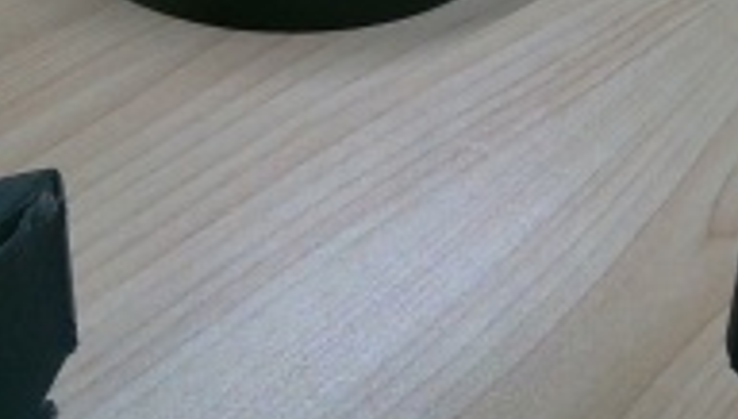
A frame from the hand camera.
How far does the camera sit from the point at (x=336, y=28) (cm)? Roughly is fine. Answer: It's 22 cm away.
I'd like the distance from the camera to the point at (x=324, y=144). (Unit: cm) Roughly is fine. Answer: Approximately 20 cm.
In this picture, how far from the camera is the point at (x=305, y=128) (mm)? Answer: Depth: 199 mm.
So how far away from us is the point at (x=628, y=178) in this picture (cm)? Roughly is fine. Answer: Maybe 19 cm.
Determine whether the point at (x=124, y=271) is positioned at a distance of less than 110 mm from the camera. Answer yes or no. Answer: No
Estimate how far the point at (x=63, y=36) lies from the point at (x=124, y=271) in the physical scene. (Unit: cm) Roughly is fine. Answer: Approximately 8 cm.
